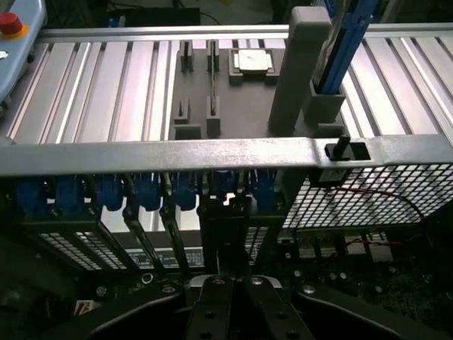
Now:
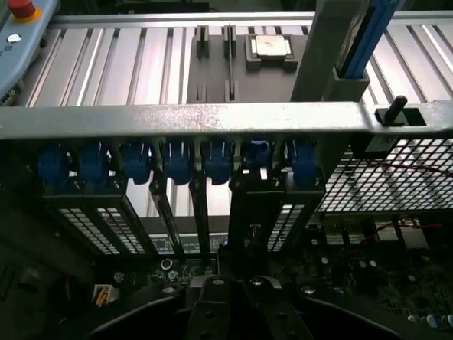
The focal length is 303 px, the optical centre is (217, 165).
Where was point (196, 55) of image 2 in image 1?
[180, 70]
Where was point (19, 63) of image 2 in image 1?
[6, 80]
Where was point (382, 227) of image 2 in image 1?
[350, 242]
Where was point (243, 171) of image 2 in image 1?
[211, 197]
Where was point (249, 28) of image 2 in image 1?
[233, 41]
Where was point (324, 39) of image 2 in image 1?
[297, 60]
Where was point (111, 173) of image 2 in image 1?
[86, 200]
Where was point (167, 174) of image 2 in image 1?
[139, 202]
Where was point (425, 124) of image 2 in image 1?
[369, 158]
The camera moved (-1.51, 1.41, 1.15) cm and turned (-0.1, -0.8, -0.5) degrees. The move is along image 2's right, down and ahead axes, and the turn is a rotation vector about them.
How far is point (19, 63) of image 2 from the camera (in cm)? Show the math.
Same point in image 1: (6, 80)
Lens distortion: small
Without the rotation = (6, 80) rotated by (0.1, 0.8, 0.5) degrees = (13, 78)
Disparity in y = 78 - 63 = 15 px
Pixels from centre = 78 - 165 = -87 px
Depth = (focal length × move down - pixels from centre × move ahead) / disparity = (303 × 1.41 - (-87) × 1.15) / 15 = (427.23 - (-100.05)) / 15 = 527.28 / 15 = 35.2 cm
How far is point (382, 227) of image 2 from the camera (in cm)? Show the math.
Same point in image 1: (350, 242)
Lens distortion: small
Without the rotation = (350, 242) rotated by (0.1, 0.8, 0.5) degrees = (354, 243)
Disparity in x = 354 - 382 = -28 px
Pixels from centre = 354 - 217 = 137 px
Depth = (focal length × move right - pixels from centre × move ahead) / disparity = (303 × (-1.51) - 137 × 1.15) / (-28) = (-457.53 - 157.55) / (-28) = -615.08 / (-28) = 22.0 cm
